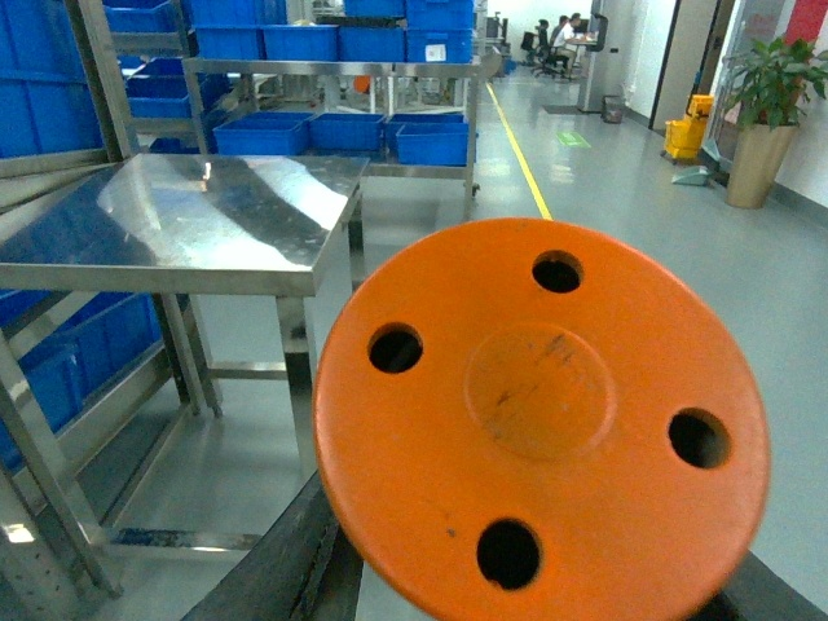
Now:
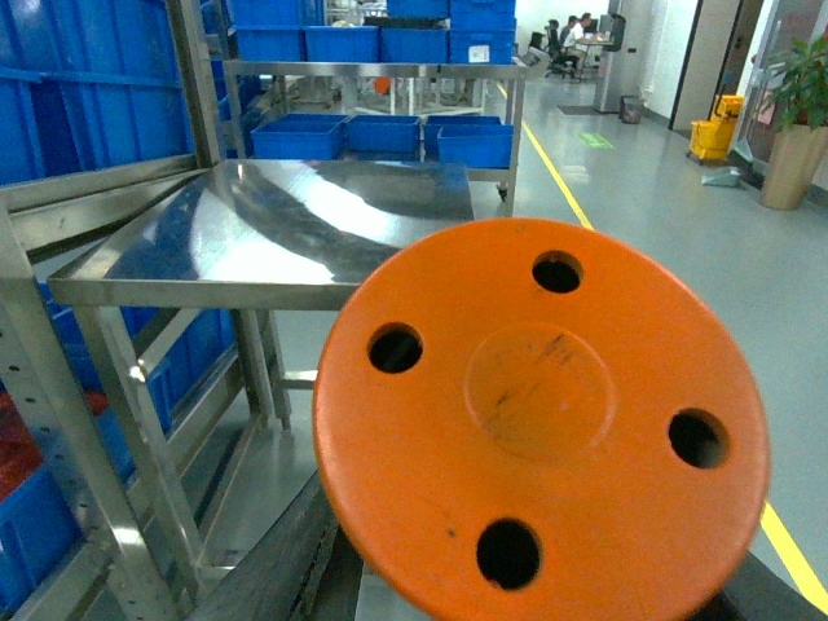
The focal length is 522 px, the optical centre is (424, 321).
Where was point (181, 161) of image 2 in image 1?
[91, 154]
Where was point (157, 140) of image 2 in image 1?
[61, 134]
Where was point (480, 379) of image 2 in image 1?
moved
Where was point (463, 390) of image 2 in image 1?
moved
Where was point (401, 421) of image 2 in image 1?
moved
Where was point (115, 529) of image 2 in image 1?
out of view
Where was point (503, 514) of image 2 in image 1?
on the gripper
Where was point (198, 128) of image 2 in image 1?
[107, 123]
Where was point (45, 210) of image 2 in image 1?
out of view
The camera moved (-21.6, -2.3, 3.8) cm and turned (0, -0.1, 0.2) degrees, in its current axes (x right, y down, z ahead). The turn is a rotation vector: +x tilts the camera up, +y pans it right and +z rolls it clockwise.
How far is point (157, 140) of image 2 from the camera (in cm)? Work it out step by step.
In image 1: (61, 134)
Lens distortion: small
Corrected for the turn = (61, 134) rotated by (0, 0.1, -0.2) degrees = (62, 135)
Parallax in x = 62 - 157 = -95 px
Pixels from centre = 62 - 424 = -362 px
Depth = (focal length * move right - pixels from centre * move ahead) / parallax = (522 * (-21.6) - (-362) * 3.8) / (-95) = (-11275.2 - (-1375.6)) / (-95) = -9899.6 / (-95) = 104.2 cm
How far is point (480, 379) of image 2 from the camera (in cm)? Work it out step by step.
In image 1: it moved, so can't triangulate
Depth: about 7.8 cm
